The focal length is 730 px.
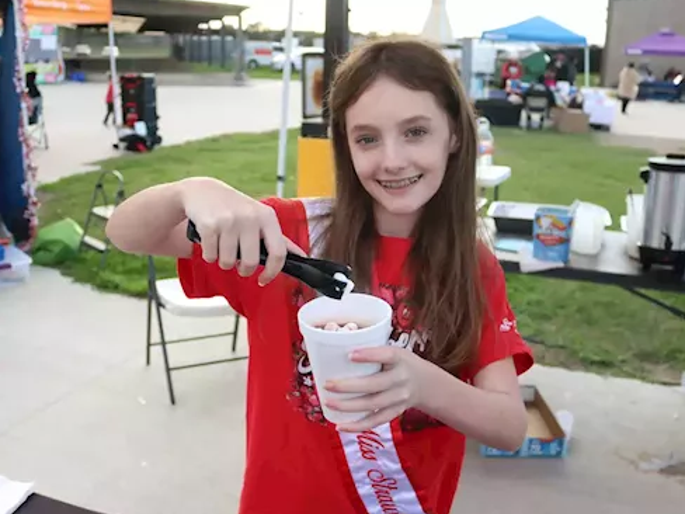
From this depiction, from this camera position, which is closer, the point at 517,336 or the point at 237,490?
the point at 517,336

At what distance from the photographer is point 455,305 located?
1346 millimetres

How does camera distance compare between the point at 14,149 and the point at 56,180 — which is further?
the point at 56,180

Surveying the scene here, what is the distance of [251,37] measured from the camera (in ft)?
164

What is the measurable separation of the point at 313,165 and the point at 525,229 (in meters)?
2.05

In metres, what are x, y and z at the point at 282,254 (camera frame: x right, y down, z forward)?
(-0.09, 0.00, 1.04)

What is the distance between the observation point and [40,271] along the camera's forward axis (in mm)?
6278

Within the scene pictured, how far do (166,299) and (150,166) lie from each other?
7.83m

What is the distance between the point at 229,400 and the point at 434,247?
2873 mm

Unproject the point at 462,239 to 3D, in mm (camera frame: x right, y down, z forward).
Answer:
(230, -34, 1415)

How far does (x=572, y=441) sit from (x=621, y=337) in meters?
1.63

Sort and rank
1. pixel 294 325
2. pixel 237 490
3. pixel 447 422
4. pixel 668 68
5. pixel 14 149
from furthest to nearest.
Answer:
pixel 668 68
pixel 14 149
pixel 237 490
pixel 294 325
pixel 447 422

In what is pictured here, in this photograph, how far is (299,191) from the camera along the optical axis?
561cm

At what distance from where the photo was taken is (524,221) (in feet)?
12.8

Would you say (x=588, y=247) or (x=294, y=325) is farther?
(x=588, y=247)

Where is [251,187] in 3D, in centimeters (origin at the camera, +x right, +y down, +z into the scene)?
(-123, -95, 990)

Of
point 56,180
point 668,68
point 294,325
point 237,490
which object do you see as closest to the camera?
point 294,325

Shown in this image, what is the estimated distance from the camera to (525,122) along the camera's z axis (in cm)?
1755

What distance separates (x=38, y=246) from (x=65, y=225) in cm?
33

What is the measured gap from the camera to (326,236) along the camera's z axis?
144cm

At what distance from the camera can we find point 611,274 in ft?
10.9

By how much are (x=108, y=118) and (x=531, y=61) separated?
11.5 m

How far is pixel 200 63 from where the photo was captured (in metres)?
45.1
